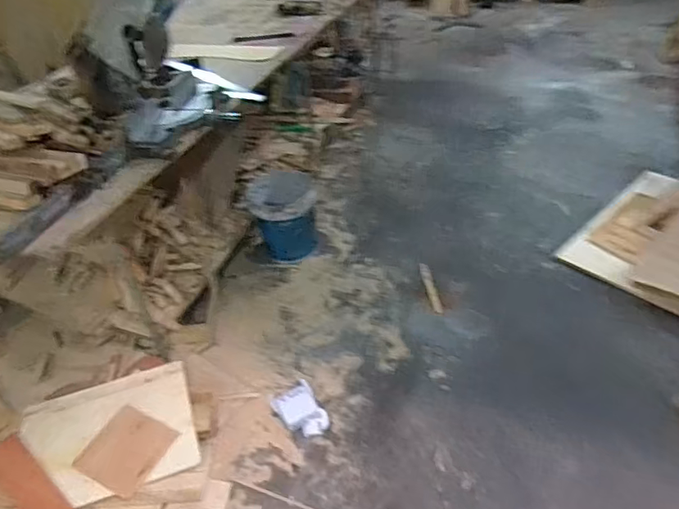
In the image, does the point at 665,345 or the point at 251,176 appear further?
the point at 251,176

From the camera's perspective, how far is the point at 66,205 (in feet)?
4.473

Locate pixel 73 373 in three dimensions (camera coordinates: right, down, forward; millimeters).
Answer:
(-959, 429, 1884)

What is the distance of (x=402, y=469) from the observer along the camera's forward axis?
1.558 metres

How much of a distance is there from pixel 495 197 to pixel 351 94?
0.945 m

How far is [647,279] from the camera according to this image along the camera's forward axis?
6.242 ft

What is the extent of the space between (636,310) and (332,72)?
5.557 ft

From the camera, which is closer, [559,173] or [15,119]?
[15,119]

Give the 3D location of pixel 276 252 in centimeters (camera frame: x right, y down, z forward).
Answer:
(-25.6, -0.9, 214.8)

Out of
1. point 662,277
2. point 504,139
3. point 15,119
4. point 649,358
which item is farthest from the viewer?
point 504,139

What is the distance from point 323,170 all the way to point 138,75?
1.141 metres

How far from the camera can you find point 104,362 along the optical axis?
1.891 metres

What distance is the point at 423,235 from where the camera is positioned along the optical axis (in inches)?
88.42

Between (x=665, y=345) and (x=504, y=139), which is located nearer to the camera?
(x=665, y=345)

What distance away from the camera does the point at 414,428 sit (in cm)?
164.2

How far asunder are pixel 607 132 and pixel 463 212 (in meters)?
0.896

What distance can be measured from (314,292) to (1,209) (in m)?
1.099

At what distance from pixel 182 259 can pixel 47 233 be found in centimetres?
65.3

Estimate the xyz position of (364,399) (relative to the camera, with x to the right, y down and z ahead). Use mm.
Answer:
(80, 468, 1733)

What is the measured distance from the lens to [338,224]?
7.784 ft

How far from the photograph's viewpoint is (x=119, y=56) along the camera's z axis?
1526mm

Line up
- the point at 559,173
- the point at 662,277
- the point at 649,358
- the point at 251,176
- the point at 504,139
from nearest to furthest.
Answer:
the point at 649,358 → the point at 662,277 → the point at 251,176 → the point at 559,173 → the point at 504,139

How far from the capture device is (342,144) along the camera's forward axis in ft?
8.962
